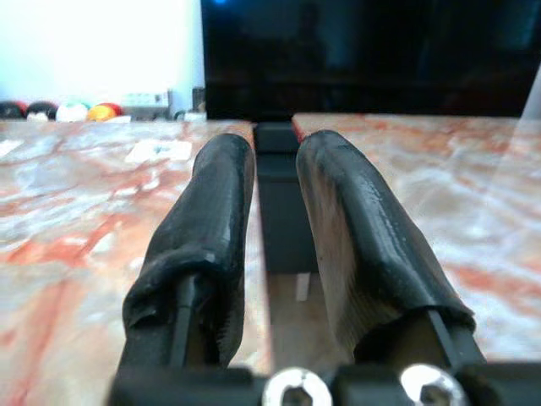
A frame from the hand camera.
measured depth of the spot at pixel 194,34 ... 959 millimeters.
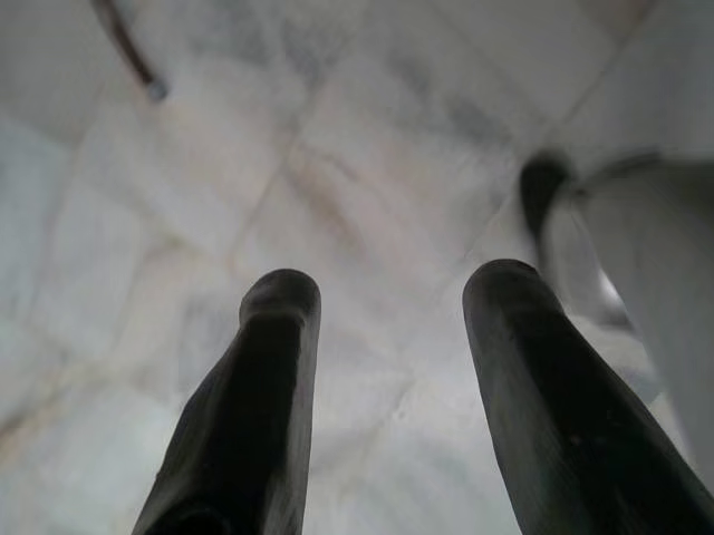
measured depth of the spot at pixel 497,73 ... 528 millimeters.
